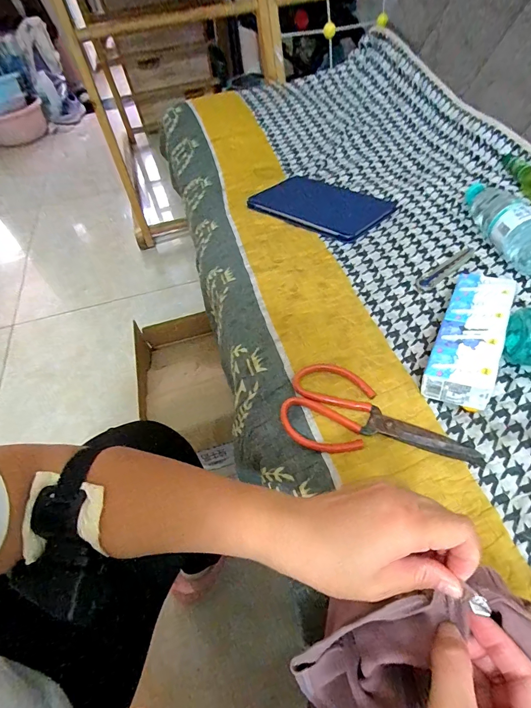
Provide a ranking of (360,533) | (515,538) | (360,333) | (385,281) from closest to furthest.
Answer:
(360,533), (515,538), (360,333), (385,281)

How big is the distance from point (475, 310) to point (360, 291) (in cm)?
16.1

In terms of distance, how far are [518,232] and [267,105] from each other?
889 millimetres

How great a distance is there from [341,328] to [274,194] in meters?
0.407

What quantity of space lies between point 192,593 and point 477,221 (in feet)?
2.783

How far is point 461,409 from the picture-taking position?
1.382 feet

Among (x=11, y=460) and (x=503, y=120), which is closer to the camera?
(x=11, y=460)

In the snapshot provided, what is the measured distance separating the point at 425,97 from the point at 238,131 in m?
0.483

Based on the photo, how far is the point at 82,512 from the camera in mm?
249

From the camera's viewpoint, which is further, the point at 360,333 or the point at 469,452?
the point at 360,333

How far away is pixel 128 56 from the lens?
6.188ft

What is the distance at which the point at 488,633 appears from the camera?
0.186 m

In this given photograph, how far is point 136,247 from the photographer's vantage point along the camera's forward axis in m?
1.494

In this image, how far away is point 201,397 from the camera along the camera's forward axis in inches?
28.78

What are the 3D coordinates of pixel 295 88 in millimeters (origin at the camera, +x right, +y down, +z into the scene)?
(98, -780, 1196)

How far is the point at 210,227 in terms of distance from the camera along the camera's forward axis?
785mm

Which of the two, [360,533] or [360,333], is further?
[360,333]

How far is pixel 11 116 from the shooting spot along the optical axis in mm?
2084

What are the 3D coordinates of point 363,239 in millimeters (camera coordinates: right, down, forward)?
(173, -190, 647)

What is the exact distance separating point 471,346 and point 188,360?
1.917 feet

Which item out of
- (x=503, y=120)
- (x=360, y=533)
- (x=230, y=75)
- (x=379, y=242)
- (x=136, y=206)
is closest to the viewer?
(x=360, y=533)

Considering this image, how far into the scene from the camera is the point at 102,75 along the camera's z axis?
235.8 centimetres

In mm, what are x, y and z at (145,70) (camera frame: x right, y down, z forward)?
(-565, -1339, 1975)
